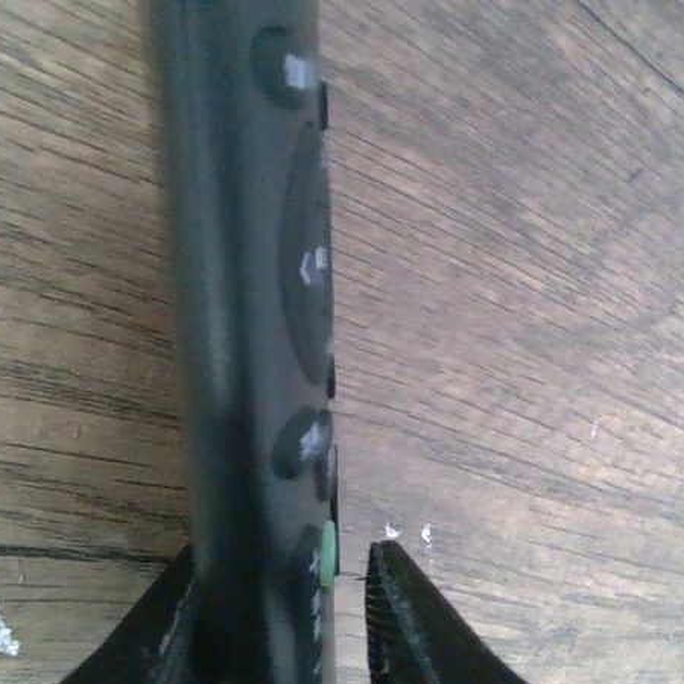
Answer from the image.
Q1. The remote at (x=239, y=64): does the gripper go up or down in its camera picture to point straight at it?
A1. up

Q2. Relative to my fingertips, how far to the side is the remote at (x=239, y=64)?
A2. 0.8 cm to the left

